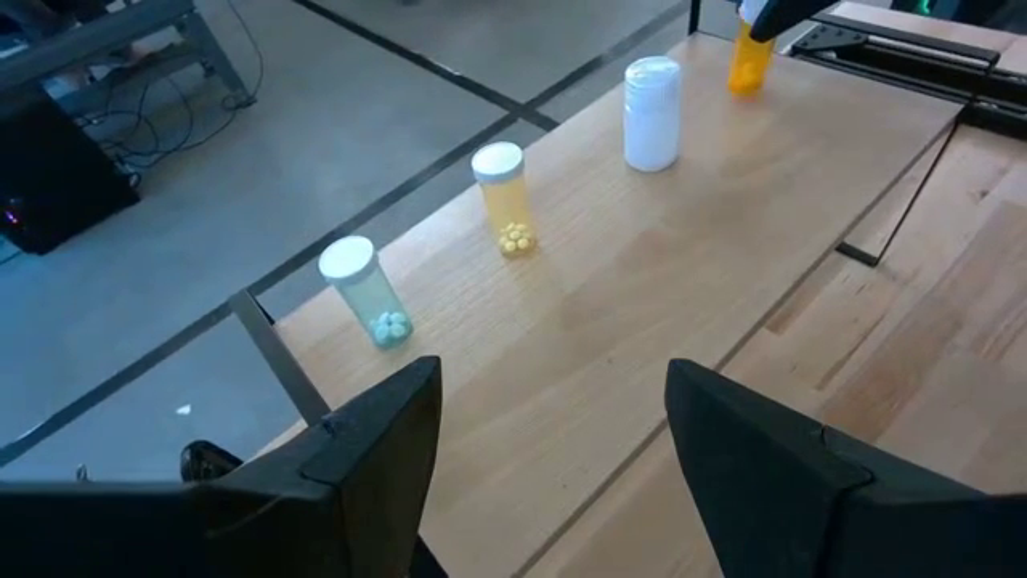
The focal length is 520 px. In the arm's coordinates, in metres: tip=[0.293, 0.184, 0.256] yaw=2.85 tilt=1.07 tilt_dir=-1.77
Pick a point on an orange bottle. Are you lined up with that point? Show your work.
Orange bottle: at (750, 58)
Spot straight below the gripper: (598, 547)
Error right in the picture ≈ 0.133 m
Error up in the picture ≈ 0.285 m
Picture right, in the arm's axes = (cos(yaw), sin(yaw)) = (cos(2.85), sin(2.85)) = (-0.958, 0.287)
Picture up, in the arm's axes = (-sin(yaw), cos(yaw)) = (-0.287, -0.958)
Move = error right * picture right + error up * picture up = 0.133 * (-0.958, 0.287) + 0.285 * (-0.287, -0.958) = (-0.209, -0.235) m
Target = tip + move = (0.293, 0.184) + (-0.209, -0.235) = (0.084, -0.051) m
Distance to move = sqrt((-0.209)^2 + (-0.235)^2) = 0.314 m
Lined up (within 0.02 m)? 0.314 >= 0.02, so no
